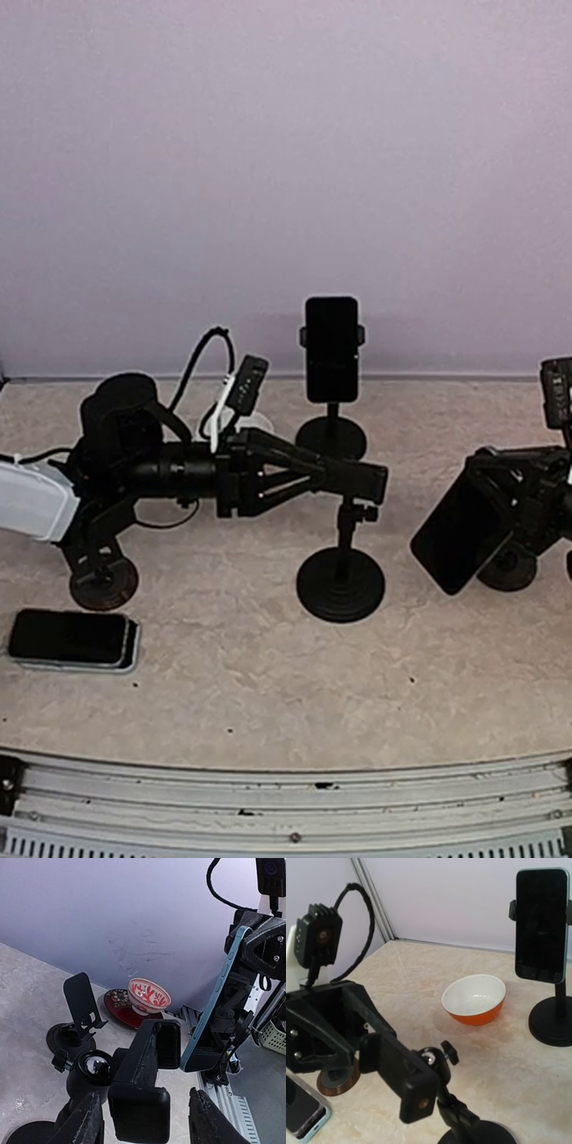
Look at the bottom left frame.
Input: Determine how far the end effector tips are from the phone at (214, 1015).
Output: 122 millimeters.
